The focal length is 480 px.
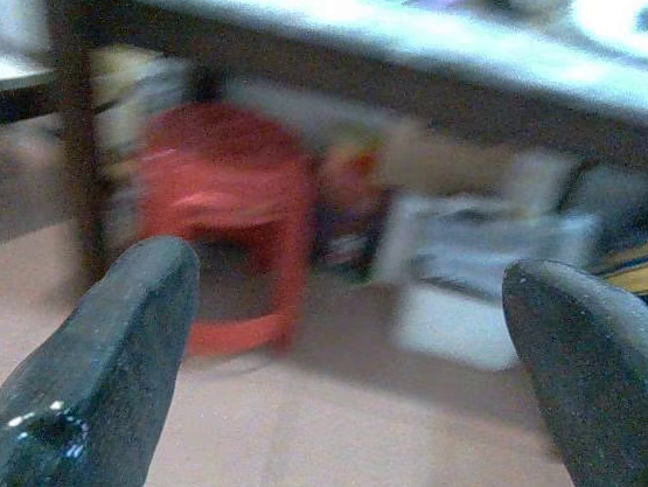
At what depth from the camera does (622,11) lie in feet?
2.86

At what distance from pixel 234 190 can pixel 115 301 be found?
2.479ft

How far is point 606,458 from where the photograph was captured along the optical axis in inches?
2.79

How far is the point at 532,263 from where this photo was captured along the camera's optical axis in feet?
0.32

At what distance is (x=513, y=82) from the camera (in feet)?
1.87

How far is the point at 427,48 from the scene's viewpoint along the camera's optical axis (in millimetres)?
555

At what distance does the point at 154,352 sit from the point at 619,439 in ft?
0.23

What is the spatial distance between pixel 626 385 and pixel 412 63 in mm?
583

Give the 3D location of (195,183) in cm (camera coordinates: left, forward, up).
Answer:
(21.8, 80.5, 10.1)

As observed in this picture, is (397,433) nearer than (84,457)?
No

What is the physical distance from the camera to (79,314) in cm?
6.8

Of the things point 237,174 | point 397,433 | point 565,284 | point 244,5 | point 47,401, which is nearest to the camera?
point 47,401

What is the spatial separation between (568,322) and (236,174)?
29.86 inches

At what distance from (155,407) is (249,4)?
57.6cm

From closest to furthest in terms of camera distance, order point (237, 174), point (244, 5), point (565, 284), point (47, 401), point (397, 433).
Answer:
1. point (47, 401)
2. point (565, 284)
3. point (244, 5)
4. point (237, 174)
5. point (397, 433)

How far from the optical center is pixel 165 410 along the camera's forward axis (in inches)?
3.34

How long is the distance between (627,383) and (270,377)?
0.96 m

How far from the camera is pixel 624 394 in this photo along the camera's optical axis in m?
0.07

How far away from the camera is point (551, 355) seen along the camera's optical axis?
0.09m

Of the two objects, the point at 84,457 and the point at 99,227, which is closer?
the point at 84,457

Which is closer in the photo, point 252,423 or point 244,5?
point 244,5

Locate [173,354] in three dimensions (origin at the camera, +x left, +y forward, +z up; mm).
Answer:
(28, 87, -20)

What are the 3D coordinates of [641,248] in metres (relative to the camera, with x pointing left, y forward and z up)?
(-0.683, 1.024, -0.010)
